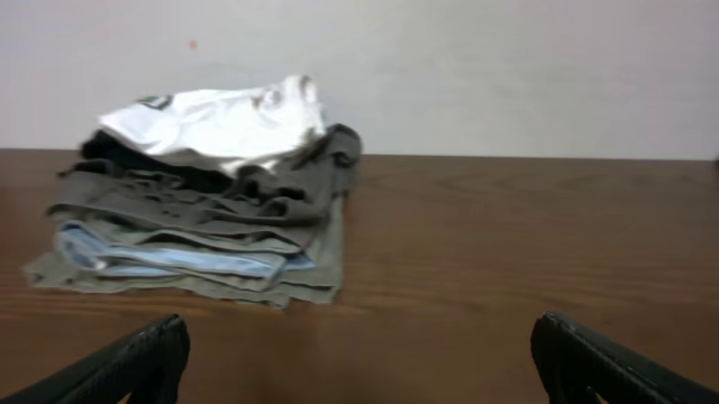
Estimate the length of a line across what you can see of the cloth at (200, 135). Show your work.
True size ≈ 19.3 cm
Edges: (128, 146), (322, 117)
Size in pixels = √((322 - 128)² + (146 - 117)²) = 196 px
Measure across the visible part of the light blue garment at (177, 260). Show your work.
True size ≈ 18.4 cm
Edges: (56, 243), (275, 274)
Size in pixels = √((275 - 56)² + (274 - 243)²) = 221 px
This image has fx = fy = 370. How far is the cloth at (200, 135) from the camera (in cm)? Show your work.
Distance from the camera = focal length × true size / size in pixels = 370 × 19.3 / 196 = 36.4 cm
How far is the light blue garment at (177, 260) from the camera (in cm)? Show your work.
Distance from the camera = focal length × true size / size in pixels = 370 × 18.4 / 221 = 30.8 cm
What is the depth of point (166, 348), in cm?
8.5
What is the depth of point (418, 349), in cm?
29.1
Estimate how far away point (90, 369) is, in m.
0.063
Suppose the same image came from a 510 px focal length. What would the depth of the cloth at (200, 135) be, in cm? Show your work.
Distance from the camera = focal length × true size / size in pixels = 510 × 19.3 / 196 = 50.2 cm
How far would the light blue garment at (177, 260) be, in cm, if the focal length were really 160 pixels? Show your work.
Distance from the camera = focal length × true size / size in pixels = 160 × 18.4 / 221 = 13.3 cm
